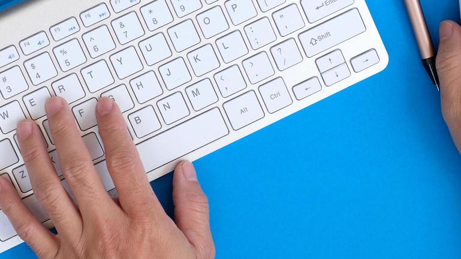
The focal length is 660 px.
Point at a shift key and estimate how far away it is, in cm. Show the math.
Position in the image: (332, 32)
Edges: (302, 47), (362, 18)
Span in pixels = √((362 − 302)² + (47 − 18)²) = 67 px
Real span ≈ 3.9 cm
Depth = focal length × real span / span in pixels = 660 × 3.9 / 67 = 38.4 cm
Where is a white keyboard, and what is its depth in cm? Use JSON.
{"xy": [145, 52], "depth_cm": 38.8}
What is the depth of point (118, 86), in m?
0.39
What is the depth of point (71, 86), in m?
0.39
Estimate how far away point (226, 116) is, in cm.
39.1
